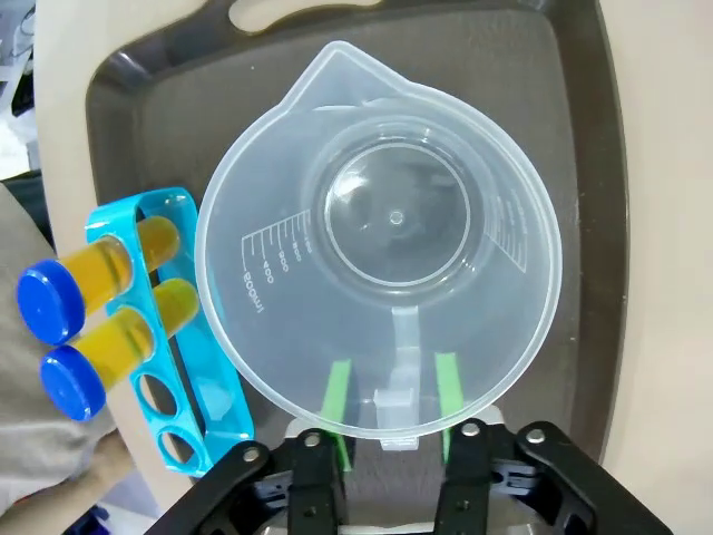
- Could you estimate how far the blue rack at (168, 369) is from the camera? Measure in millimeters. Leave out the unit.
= 190
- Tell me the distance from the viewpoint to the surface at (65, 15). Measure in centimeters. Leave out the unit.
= 20.3
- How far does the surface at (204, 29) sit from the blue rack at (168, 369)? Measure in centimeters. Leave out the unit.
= 18.3
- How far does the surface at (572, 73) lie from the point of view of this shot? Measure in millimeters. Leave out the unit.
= 167
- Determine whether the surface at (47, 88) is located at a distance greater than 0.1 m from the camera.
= yes
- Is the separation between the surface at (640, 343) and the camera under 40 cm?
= yes
